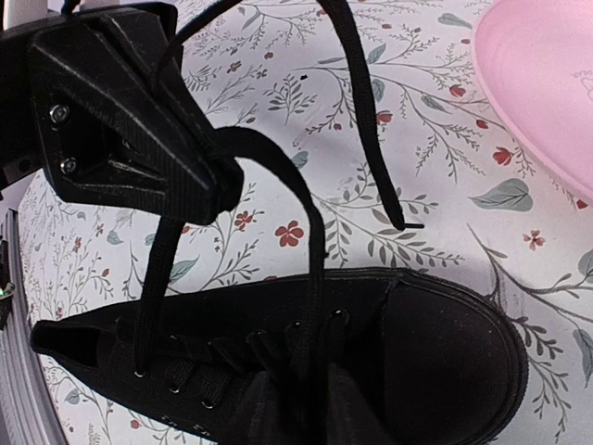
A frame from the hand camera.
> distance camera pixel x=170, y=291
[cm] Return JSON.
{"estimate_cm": 20.2}
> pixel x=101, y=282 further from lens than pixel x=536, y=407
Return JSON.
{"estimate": true}
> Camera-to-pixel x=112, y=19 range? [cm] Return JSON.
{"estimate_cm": 7.5}
